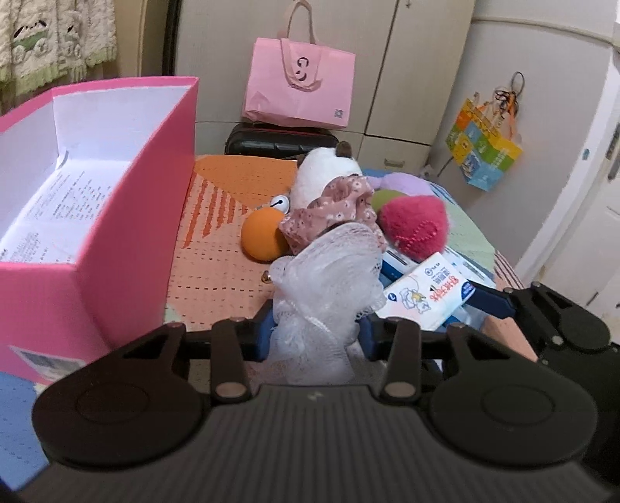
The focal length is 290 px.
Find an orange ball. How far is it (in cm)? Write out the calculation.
Location: (264, 238)
Opposite edges: (260, 208), (266, 261)
Span in pixels = √((266 - 260)² + (261 - 208)²) = 53 px
Physical span ≈ 4.1 cm
Distance from the camera = focal length × physical span / span in pixels = 290 × 4.1 / 53 = 22.4 cm
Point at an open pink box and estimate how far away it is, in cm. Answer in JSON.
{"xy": [128, 217], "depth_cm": 10.1}
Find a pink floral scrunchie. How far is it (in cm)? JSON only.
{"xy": [333, 211], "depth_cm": 16.8}
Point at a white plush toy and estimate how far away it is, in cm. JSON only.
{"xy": [324, 172], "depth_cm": 24.2}
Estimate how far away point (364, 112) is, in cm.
100.2
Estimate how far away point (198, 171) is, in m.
0.32
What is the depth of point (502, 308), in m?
0.17
